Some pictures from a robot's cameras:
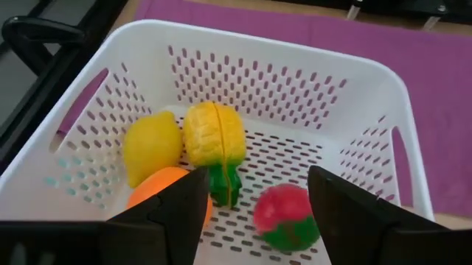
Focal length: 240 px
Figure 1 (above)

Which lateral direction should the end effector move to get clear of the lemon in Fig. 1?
right
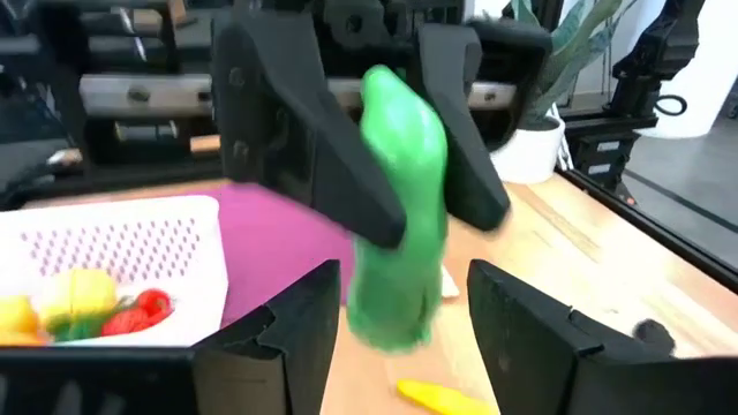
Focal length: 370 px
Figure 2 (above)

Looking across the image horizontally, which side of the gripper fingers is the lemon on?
left
